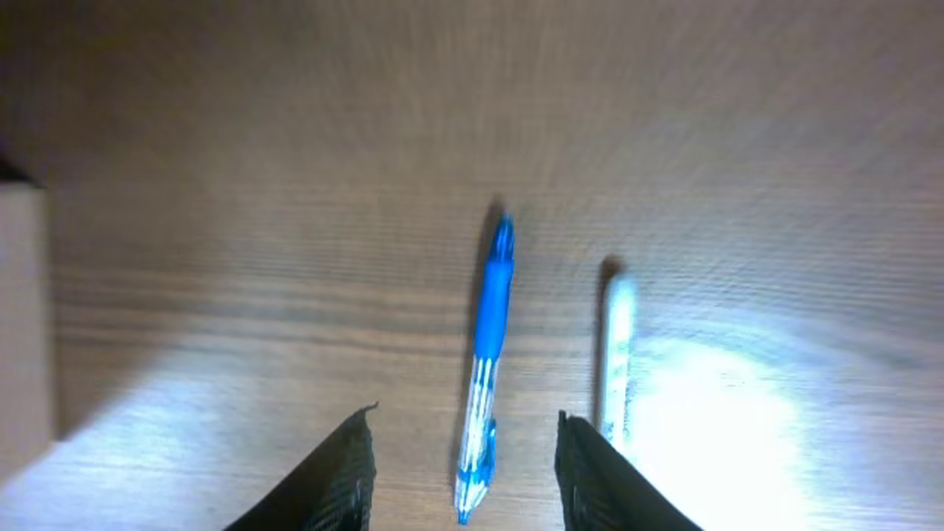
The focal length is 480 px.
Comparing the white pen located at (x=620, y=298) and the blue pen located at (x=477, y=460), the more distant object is the blue pen.
